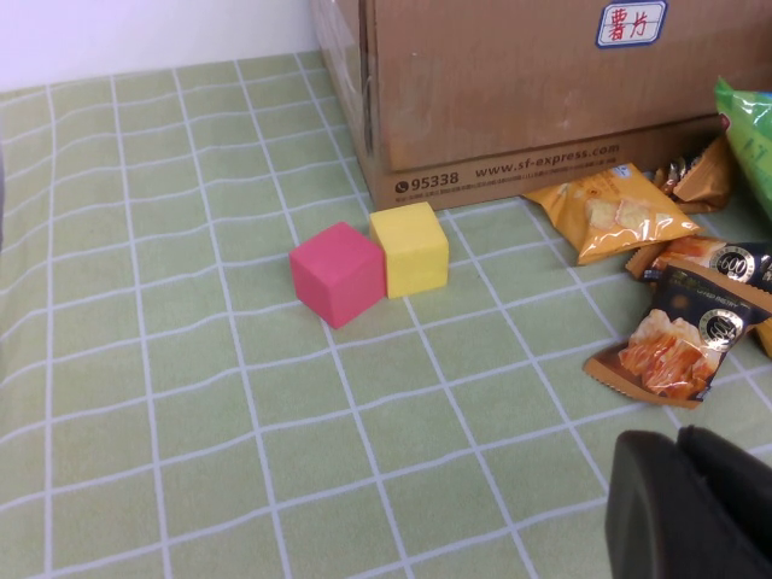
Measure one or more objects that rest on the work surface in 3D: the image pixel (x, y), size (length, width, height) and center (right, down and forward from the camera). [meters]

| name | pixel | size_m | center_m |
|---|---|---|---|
| pink cube | [338, 273] | [0.041, 0.037, 0.039] | [-0.027, -0.005, 0.408] |
| yellow cube | [414, 244] | [0.038, 0.035, 0.038] | [0.013, -0.020, 0.422] |

